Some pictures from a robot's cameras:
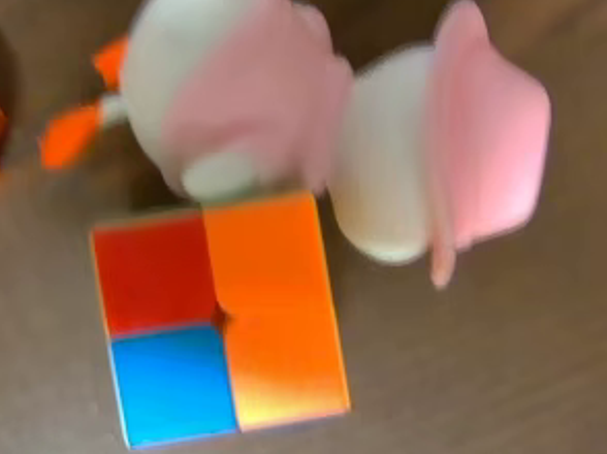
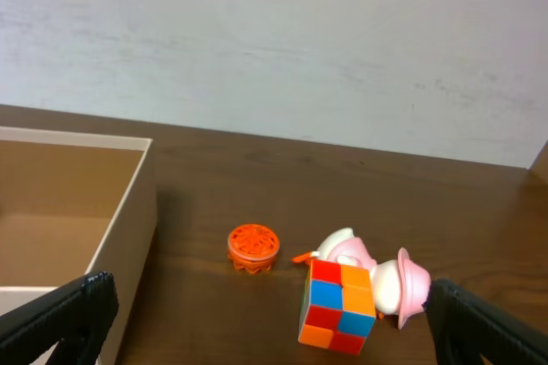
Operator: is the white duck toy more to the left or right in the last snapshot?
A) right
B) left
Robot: A)
